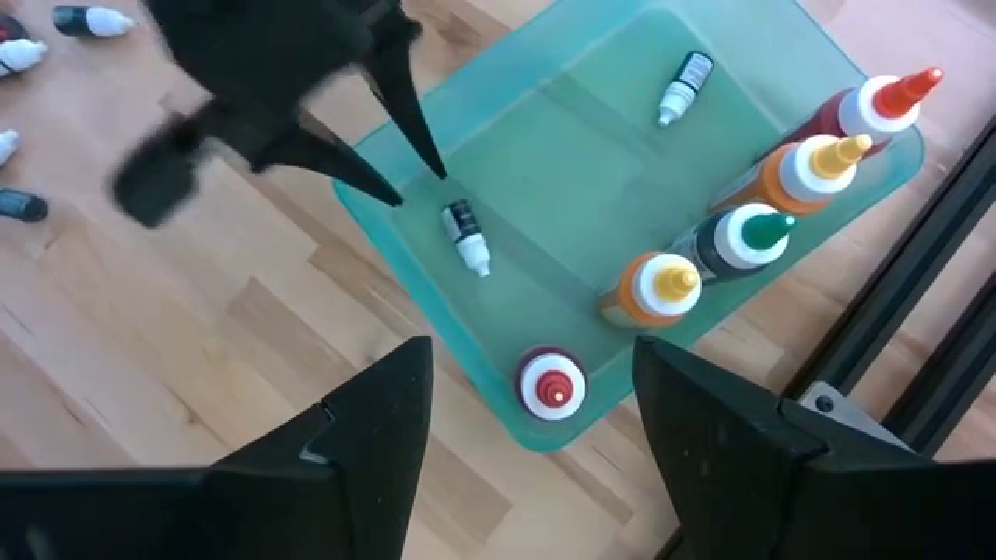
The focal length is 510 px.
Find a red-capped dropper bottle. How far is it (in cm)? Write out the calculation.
Position in the image: (873, 109)
Edge pixels: (853, 87), (881, 148)
Span in pixels = sqrt((881 - 853)**2 + (148 - 87)**2) = 67 px
Actual span ~ 3.1 cm
Depth = focal length * actual span / span in pixels = 510 * 3.1 / 67 = 23.6 cm
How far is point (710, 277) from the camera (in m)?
0.25
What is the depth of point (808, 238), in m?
0.31
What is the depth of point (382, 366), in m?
0.09
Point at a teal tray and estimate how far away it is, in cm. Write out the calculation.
Position in the image: (585, 184)
Edge pixels: (428, 318), (822, 32)
Span in pixels = sqrt((822 - 428)**2 + (318 - 32)**2) = 487 px
Actual span ~ 31.8 cm
Depth = focal length * actual span / span in pixels = 510 * 31.8 / 487 = 33.3 cm
